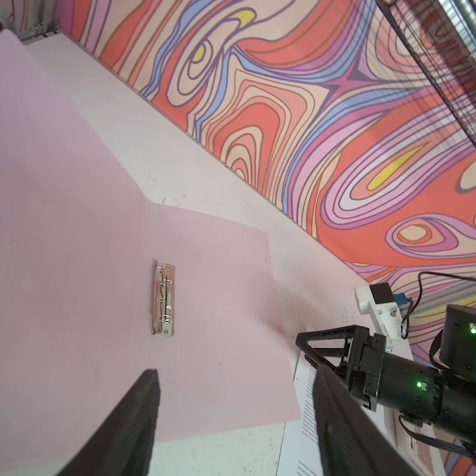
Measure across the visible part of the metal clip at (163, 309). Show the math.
Real size ≈ 9.5 cm
Edges: (162, 335), (165, 263)
Apparent size = √((165 - 162)² + (335 - 263)²) = 72 px
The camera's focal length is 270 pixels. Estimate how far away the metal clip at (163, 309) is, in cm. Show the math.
Depth = focal length · real size / apparent size = 270 · 9.5 / 72 = 35.6 cm
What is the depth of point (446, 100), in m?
0.464
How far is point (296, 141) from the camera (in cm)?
60.8
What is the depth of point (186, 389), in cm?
33.3
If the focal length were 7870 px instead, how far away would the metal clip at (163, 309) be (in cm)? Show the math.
Depth = focal length · real size / apparent size = 7870 · 9.5 / 72 = 1038.4 cm
